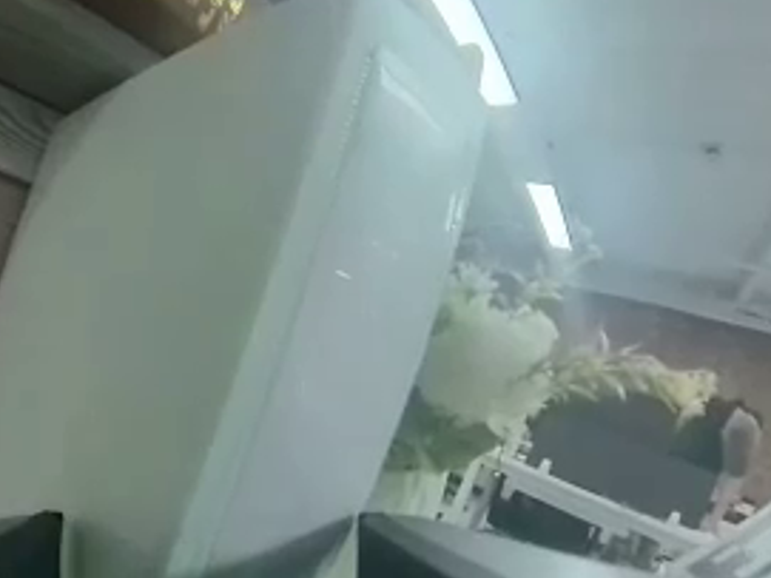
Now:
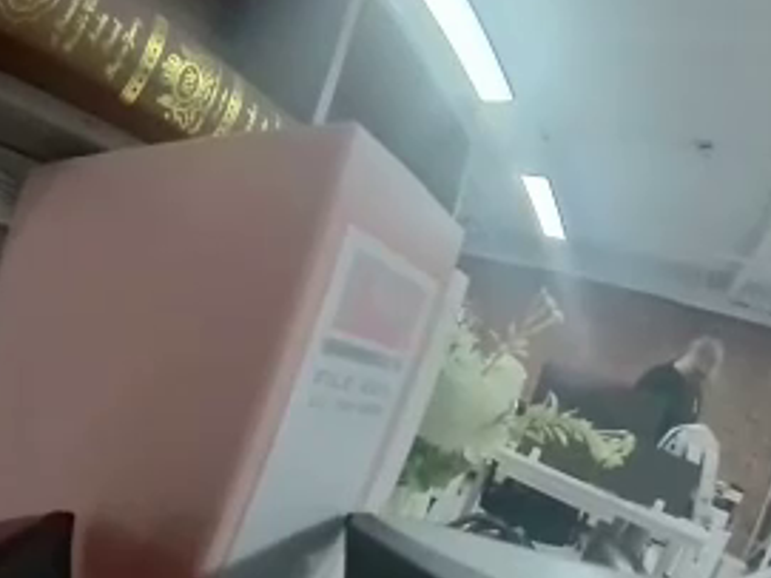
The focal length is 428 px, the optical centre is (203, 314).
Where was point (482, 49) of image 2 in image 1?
[485, 50]
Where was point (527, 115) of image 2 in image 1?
[532, 120]
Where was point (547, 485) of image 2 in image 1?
[558, 499]
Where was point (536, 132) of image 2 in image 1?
[540, 138]
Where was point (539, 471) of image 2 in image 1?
[549, 484]
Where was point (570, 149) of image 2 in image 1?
[575, 157]
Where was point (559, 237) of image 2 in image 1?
[565, 248]
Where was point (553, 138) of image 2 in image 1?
[557, 145]
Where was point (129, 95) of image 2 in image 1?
out of view
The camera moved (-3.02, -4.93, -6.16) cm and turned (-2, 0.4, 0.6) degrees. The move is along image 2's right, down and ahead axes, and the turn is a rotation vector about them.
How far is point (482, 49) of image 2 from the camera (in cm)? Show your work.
Match in image 1: (485, 50)
Lens distortion: too large to triangulate
Depth ≈ 159.5 cm
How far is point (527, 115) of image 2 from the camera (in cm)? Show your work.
Match in image 1: (532, 120)
Lens distortion: too large to triangulate
Depth ≈ 235.7 cm
